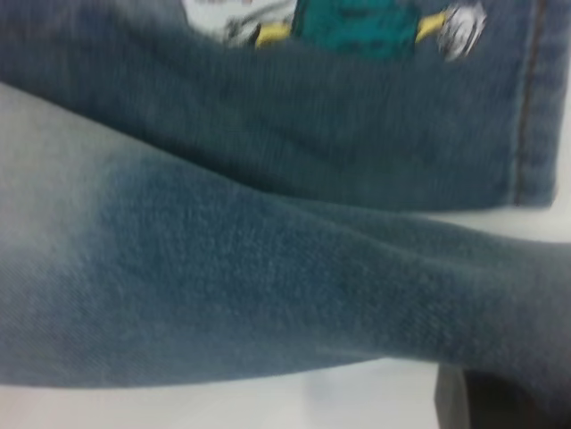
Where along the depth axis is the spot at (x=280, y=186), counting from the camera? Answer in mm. About 274 mm.
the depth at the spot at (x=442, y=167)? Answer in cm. Approximately 26.6 cm.
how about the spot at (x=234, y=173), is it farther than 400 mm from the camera no
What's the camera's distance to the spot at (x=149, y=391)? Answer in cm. Depth: 27.7 cm.
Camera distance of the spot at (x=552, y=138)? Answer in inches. Its depth is about 10.2 in.
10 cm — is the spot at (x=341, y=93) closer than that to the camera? no
